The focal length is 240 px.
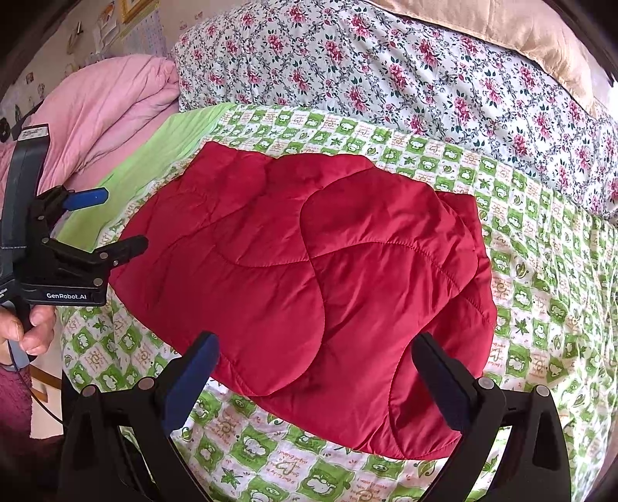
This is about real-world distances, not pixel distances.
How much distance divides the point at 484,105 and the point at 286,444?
60.9 cm

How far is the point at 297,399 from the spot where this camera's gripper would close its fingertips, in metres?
0.07

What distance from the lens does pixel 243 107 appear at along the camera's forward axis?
54.1 centimetres

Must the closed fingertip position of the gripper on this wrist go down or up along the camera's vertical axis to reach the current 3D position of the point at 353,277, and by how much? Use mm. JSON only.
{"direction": "up", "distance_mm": 27}

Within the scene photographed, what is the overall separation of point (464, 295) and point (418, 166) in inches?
12.60

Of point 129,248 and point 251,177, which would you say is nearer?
point 129,248

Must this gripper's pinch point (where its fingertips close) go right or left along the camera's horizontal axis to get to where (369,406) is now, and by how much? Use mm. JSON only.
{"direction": "right", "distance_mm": 39}

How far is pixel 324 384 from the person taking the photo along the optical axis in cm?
15.7

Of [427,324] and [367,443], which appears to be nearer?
[367,443]

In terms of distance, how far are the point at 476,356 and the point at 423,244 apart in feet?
0.37

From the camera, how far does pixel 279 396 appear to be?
162 mm

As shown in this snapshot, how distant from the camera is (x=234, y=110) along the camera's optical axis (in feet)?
1.81

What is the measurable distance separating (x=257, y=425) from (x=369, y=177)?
0.977ft

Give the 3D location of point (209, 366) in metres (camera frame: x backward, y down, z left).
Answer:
(-0.096, 0.047, 0.049)

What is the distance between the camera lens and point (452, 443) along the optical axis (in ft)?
0.39

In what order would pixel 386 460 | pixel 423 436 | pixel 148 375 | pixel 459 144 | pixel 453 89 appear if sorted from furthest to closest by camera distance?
pixel 459 144
pixel 453 89
pixel 148 375
pixel 386 460
pixel 423 436

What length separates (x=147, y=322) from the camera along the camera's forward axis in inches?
8.80

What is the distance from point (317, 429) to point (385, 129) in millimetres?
538

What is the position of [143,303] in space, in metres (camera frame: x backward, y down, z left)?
(-0.219, 0.044, 0.194)

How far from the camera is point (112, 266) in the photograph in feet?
0.42

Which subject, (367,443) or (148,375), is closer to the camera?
(367,443)

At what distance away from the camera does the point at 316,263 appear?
0.20 m

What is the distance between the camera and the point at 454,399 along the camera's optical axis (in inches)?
2.59

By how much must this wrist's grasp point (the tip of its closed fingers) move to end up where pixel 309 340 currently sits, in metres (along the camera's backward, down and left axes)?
(-0.041, 0.019, 0.004)

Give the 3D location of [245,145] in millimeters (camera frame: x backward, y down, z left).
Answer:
(-501, -284, 161)

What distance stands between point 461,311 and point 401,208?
118 mm

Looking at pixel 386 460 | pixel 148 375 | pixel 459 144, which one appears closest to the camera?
pixel 386 460
